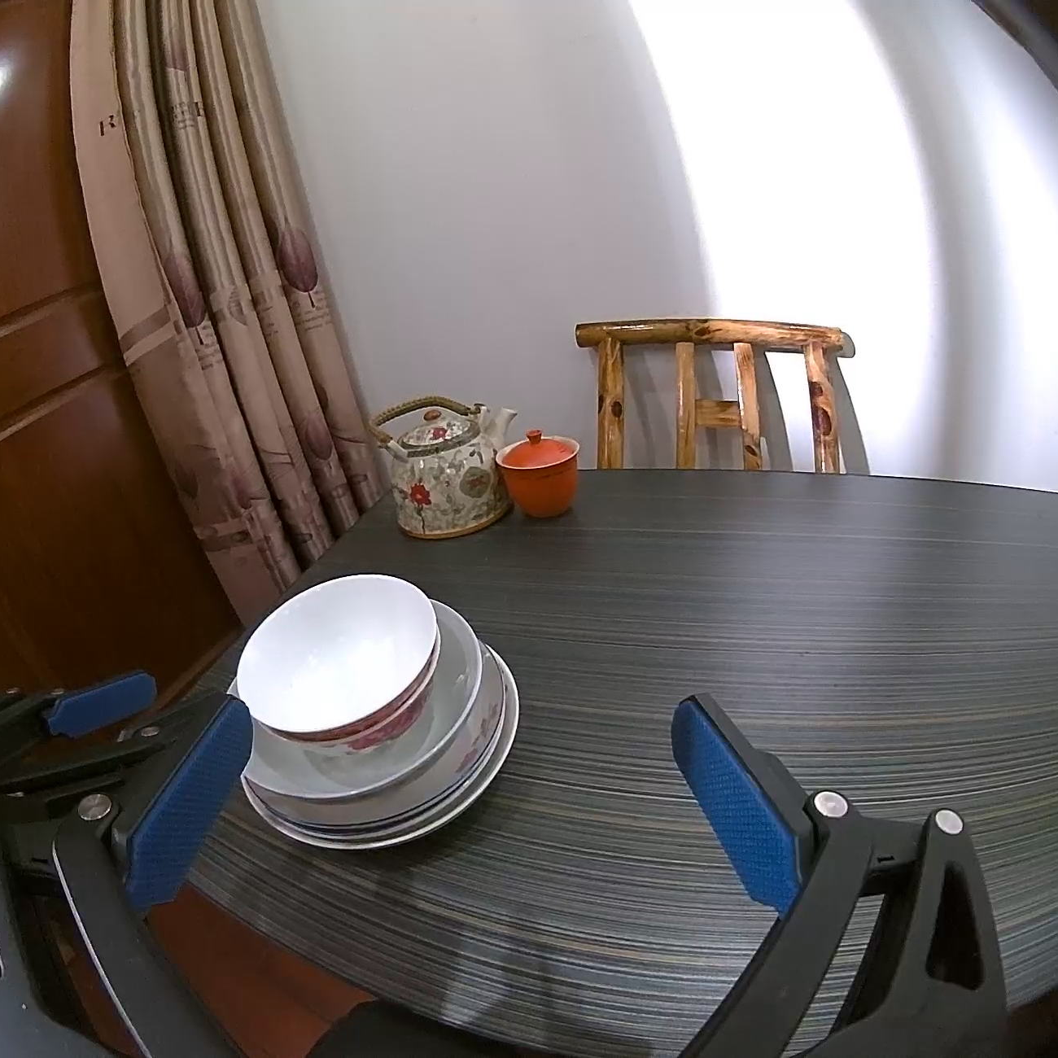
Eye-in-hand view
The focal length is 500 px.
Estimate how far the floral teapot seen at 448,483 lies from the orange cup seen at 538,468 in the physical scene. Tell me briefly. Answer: Estimated: 9.5 cm.
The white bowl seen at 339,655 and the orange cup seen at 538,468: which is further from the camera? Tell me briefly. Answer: I think the orange cup.
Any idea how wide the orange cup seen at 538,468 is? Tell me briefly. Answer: I'd say 7.9 cm.
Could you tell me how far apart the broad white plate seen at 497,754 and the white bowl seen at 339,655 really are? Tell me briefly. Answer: About 10.7 cm.
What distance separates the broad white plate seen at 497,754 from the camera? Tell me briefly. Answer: Somewhere near 25.1 cm.
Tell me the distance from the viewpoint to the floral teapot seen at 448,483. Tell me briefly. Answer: That's 51.7 cm.
